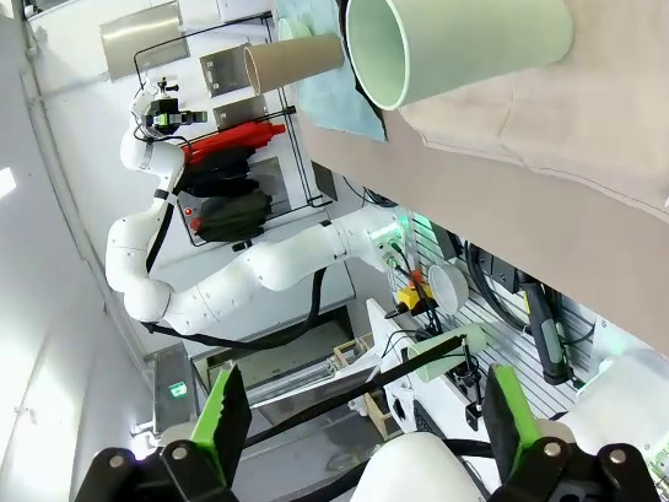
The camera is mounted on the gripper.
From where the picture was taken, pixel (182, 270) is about 14.4 ft away.
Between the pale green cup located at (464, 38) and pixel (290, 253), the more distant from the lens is pixel (290, 253).
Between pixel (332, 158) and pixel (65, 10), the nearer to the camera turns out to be pixel (332, 158).
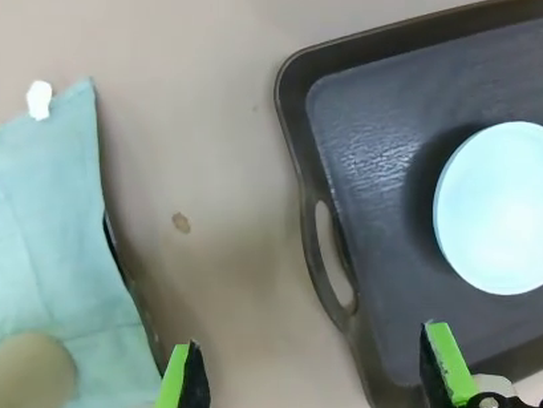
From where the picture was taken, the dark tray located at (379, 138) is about 1.1 ft away.
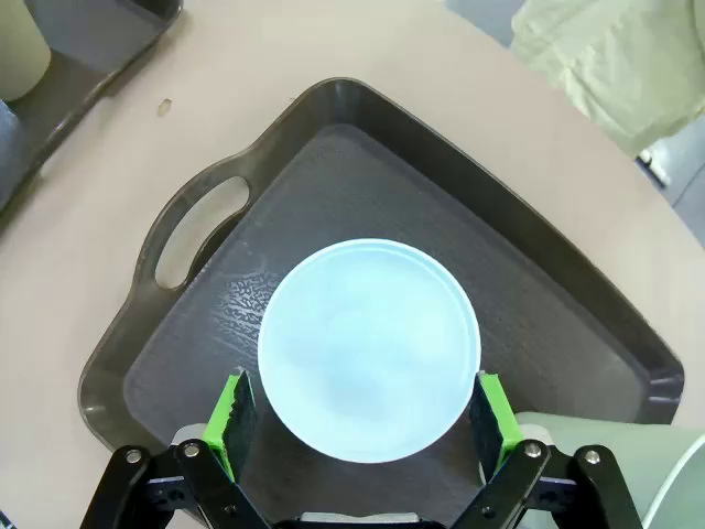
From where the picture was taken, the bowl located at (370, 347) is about 0.6 ft away.
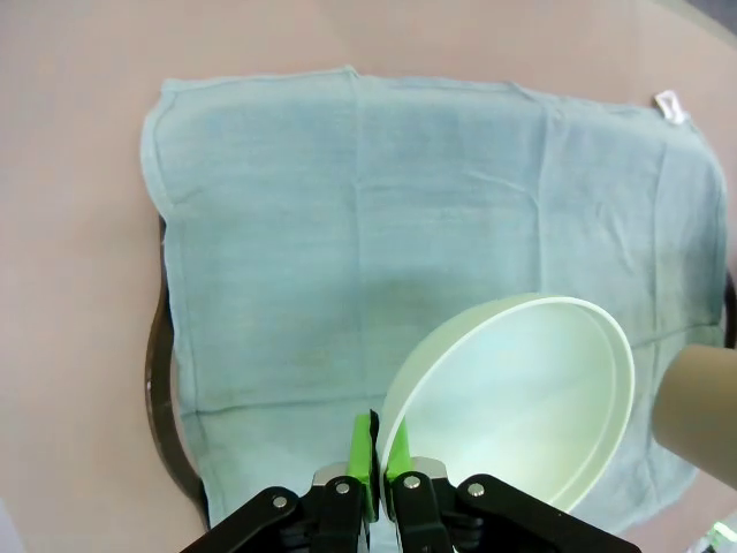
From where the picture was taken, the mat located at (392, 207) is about 0.7 ft away.
